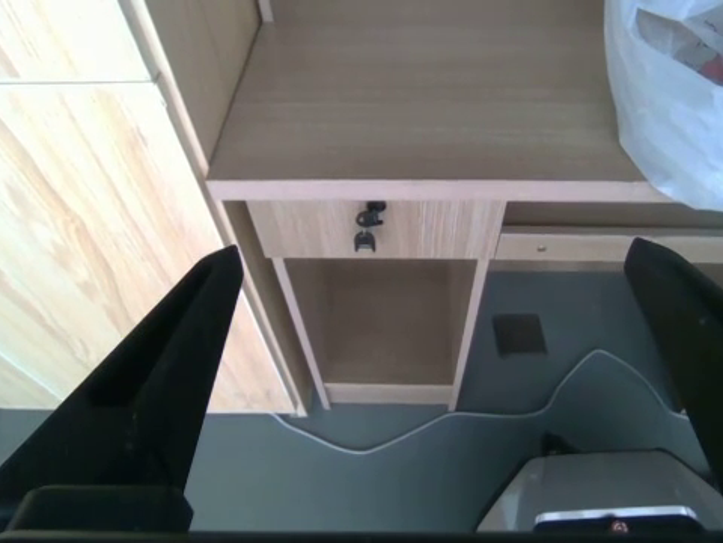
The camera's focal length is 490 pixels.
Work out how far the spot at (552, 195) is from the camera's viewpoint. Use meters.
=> 0.507m or so.
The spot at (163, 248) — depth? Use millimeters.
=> 596mm or so.
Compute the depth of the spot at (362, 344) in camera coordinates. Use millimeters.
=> Maybe 1023mm.
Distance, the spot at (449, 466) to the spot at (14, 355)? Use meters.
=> Around 0.801m.
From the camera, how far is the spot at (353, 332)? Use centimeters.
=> Looks like 104.0cm.
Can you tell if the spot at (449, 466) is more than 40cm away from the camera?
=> yes
